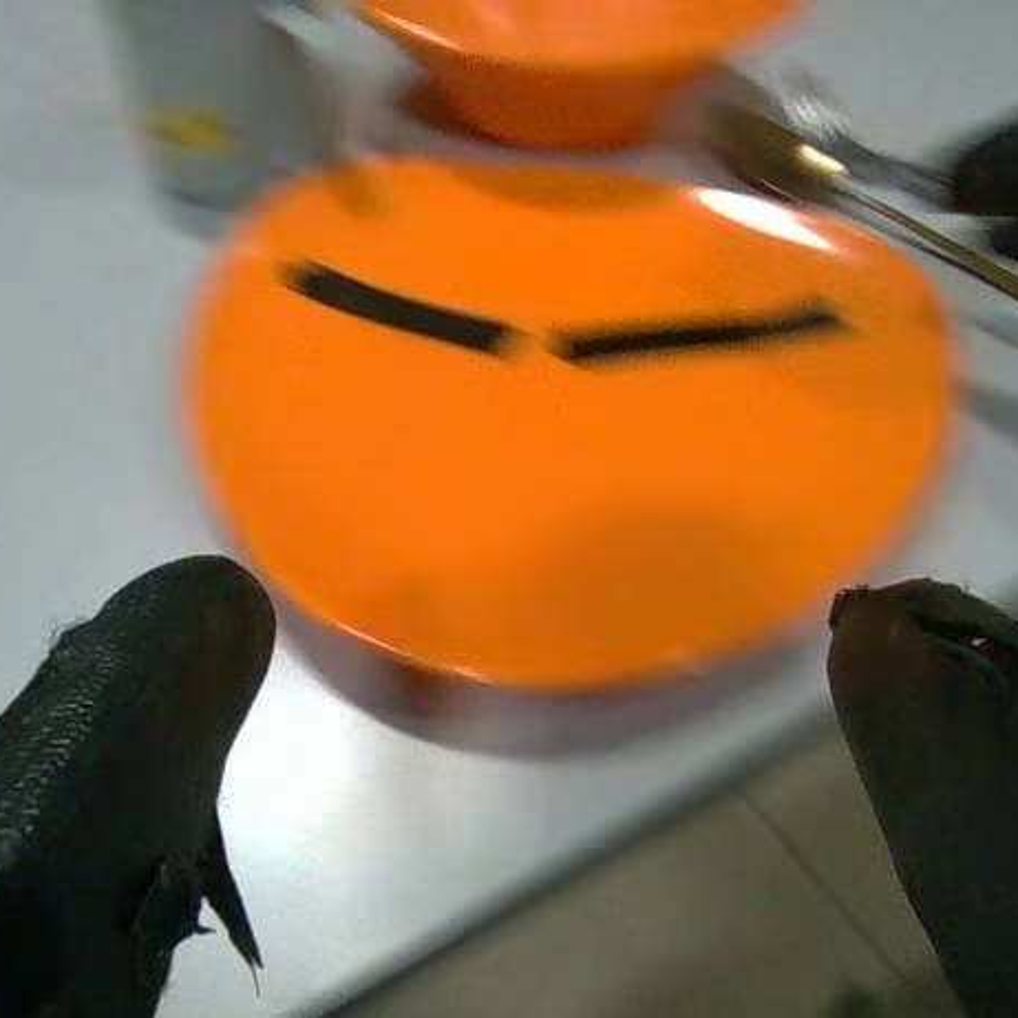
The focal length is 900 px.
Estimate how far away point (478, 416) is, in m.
0.26
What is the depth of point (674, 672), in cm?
20.7
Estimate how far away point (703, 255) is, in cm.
30.9
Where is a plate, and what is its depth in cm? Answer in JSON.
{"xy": [553, 422], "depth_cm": 26.0}
